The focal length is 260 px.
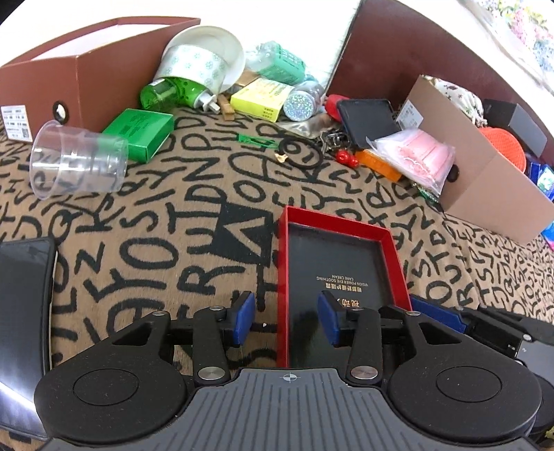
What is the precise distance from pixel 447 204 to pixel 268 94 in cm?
28.9

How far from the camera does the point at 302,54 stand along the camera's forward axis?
420 mm

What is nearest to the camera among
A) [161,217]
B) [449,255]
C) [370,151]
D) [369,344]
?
[369,344]

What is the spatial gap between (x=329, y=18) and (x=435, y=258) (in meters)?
0.44

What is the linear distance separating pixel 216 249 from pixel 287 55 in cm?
34.6

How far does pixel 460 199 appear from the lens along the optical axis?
278 mm

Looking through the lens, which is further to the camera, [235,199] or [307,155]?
[307,155]

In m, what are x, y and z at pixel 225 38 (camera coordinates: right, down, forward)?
(-0.070, -0.247, 0.273)

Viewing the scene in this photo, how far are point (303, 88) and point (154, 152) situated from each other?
209 mm

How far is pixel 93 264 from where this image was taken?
144mm

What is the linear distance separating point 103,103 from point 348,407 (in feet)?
0.93

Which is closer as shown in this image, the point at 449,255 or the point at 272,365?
the point at 272,365

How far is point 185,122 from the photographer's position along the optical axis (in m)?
0.27

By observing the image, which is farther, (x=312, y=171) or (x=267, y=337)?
(x=312, y=171)

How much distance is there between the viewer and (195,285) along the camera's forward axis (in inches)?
6.25

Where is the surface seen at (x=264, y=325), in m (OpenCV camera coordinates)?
(-0.008, 0.061, 0.151)

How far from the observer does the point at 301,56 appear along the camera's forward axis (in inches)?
16.63

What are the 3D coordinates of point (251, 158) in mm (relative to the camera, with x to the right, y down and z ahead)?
(-26, -67, 256)

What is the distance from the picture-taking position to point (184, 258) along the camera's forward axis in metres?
0.17

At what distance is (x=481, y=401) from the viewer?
0.118ft

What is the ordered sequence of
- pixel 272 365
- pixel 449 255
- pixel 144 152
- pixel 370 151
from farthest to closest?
pixel 370 151 > pixel 449 255 > pixel 144 152 > pixel 272 365

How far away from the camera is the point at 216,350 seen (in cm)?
6.9

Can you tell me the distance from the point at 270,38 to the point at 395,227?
1.329 ft
